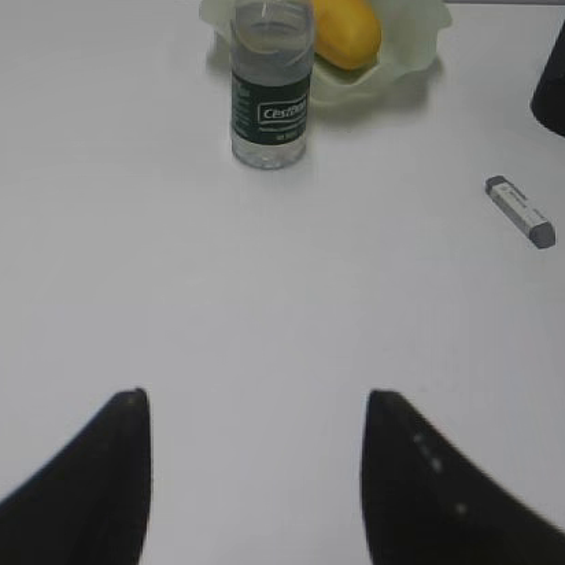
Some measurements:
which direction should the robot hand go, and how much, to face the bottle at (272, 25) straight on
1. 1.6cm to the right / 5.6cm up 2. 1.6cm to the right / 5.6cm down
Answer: 1.
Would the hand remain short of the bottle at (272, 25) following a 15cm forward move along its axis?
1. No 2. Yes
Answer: 2.
